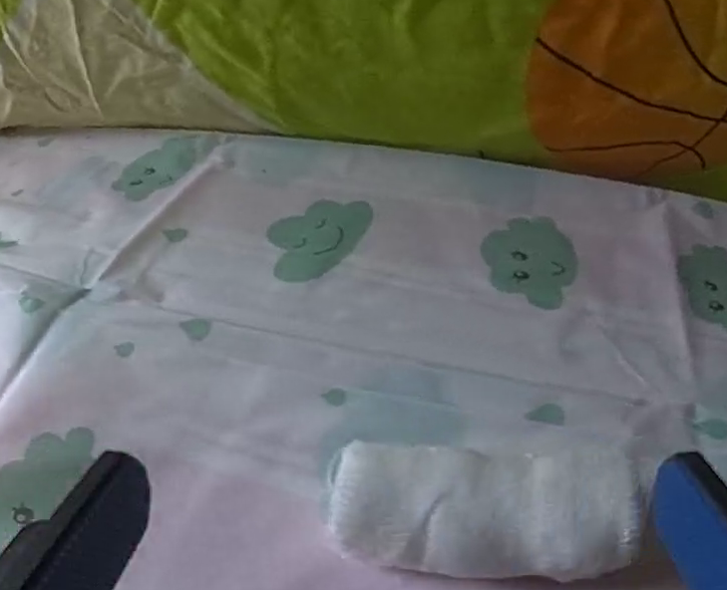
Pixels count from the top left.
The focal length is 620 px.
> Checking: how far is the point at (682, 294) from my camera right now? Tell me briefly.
Close to 24.2 cm.
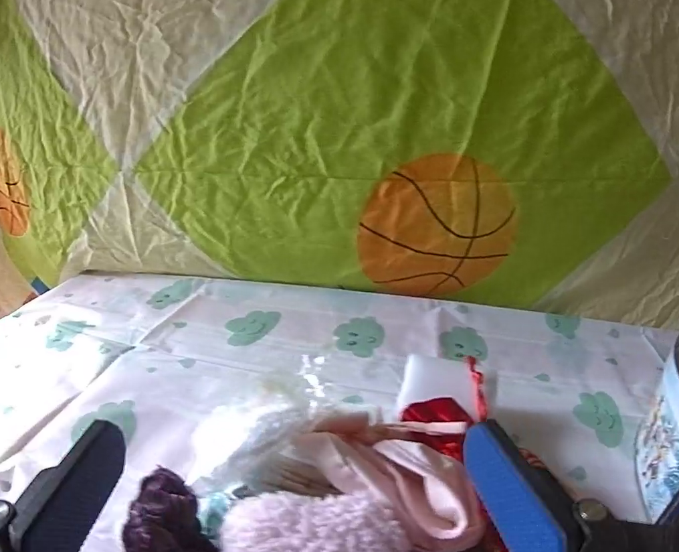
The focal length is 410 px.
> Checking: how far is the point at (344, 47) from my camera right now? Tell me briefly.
Close to 30.3 cm.
